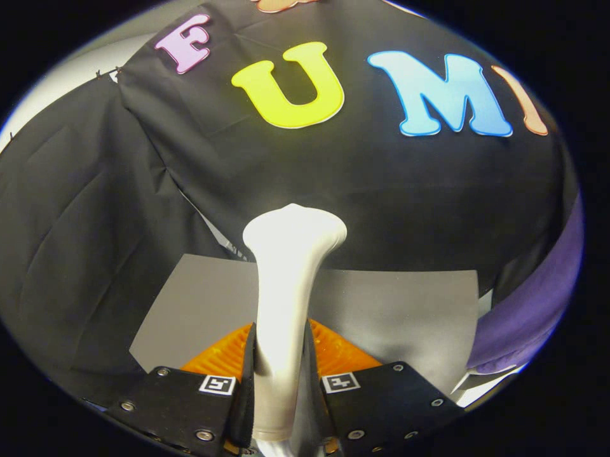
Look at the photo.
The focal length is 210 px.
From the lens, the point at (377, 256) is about 0.752 meters away.
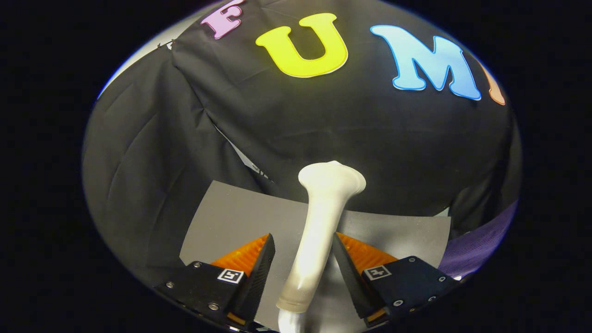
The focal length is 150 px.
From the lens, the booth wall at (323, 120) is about 0.561 meters away.
